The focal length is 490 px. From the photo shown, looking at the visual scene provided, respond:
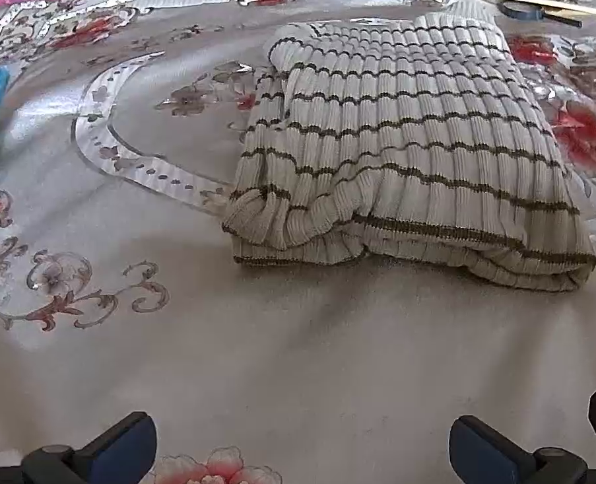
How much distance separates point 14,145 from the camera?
348 mm

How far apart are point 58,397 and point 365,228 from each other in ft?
0.49

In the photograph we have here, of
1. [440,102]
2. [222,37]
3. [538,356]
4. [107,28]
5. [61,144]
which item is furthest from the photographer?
[107,28]

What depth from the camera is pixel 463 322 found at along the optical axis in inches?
8.10

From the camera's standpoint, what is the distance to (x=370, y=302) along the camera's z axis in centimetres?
21.5

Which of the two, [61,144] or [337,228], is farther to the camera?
[61,144]

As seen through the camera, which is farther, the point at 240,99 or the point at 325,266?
the point at 240,99

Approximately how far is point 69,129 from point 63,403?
25.5 cm

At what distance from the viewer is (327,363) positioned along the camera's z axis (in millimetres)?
190

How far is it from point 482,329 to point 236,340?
0.11 meters

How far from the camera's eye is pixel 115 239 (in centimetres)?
25.3

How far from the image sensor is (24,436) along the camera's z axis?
6.48 inches

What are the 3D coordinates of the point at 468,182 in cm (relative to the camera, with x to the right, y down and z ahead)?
(7.7, -2.8, 21.5)

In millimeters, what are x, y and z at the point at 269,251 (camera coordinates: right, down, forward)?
(-13, 4, 224)

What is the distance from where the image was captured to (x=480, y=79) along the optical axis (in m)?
0.28

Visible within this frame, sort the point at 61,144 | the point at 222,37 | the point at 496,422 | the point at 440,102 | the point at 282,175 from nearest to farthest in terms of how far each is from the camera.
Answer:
1. the point at 496,422
2. the point at 282,175
3. the point at 440,102
4. the point at 61,144
5. the point at 222,37

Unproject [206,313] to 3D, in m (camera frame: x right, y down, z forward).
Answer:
(-0.040, 0.031, 0.212)

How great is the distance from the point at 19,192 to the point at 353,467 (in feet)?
0.91

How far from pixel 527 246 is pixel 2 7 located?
3.152ft

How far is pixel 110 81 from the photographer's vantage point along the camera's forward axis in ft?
1.31

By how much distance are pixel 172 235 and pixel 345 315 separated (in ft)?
0.34

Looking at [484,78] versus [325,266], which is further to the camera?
[484,78]

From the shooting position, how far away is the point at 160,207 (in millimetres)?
272
